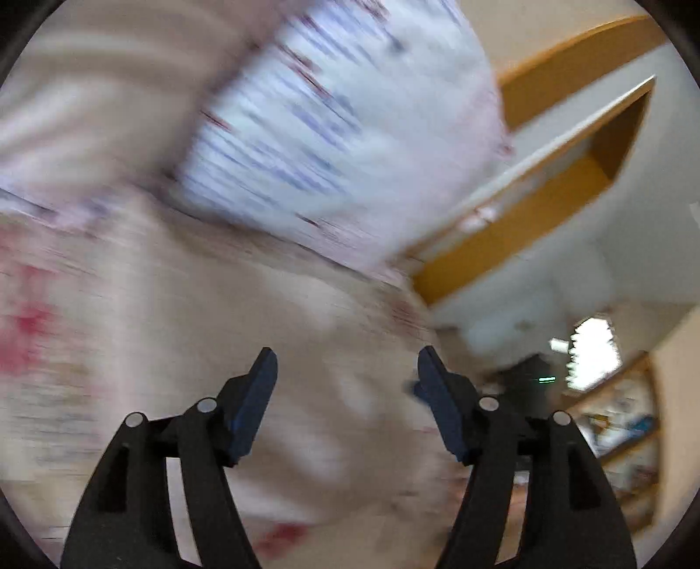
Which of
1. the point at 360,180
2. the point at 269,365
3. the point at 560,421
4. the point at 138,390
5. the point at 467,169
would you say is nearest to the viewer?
the point at 560,421

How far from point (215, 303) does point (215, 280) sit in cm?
2.5

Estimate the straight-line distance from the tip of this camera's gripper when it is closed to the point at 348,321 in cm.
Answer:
26.6

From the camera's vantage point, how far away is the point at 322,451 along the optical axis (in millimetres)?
225

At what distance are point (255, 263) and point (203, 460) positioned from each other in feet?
0.876

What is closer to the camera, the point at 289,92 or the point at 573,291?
the point at 289,92

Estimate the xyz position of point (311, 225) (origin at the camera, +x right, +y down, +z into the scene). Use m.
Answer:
(-0.044, -0.073, 0.316)

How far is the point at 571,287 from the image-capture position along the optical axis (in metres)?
2.731

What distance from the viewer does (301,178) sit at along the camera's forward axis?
0.253 meters

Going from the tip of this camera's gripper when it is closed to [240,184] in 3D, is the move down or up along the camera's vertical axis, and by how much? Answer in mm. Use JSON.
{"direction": "up", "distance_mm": 131}

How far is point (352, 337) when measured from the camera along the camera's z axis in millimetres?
383

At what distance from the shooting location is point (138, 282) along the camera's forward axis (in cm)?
16.6

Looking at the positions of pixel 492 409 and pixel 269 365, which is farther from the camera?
pixel 269 365

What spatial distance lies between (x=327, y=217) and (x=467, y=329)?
361.8 cm

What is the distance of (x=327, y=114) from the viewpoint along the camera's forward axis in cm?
21.2

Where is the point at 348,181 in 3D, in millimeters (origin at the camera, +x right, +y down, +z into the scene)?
(0, -116, 281)

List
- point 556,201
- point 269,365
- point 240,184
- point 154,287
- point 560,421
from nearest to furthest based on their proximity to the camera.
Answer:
point 560,421 < point 269,365 < point 154,287 < point 240,184 < point 556,201

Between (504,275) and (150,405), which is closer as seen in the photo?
(150,405)

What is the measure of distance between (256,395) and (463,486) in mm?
261

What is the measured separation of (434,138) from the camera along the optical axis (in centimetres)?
28.6

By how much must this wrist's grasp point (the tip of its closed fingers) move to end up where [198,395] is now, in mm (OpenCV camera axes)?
(-111, 46, 36)

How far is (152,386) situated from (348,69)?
30.1 centimetres

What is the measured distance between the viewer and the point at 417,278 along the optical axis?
1827 millimetres

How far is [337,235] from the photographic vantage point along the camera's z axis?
0.355 meters

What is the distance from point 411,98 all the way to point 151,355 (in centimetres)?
33.4

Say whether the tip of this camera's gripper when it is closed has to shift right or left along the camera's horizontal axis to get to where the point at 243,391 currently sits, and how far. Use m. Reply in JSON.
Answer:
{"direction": "left", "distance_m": 0.036}

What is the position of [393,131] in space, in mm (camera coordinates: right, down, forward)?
(49, -167, 254)
